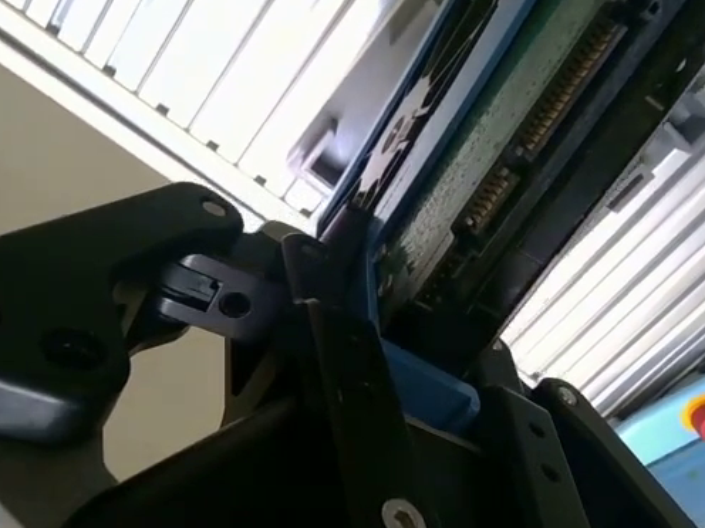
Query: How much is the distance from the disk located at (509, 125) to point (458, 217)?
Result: 2.2 centimeters
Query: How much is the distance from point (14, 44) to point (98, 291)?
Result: 38.3 centimeters
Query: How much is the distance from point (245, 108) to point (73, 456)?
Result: 34.9 centimeters
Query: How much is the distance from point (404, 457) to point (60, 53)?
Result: 40.0 centimeters
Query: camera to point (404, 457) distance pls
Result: 7.5 centimeters
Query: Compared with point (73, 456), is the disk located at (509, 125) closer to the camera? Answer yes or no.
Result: no
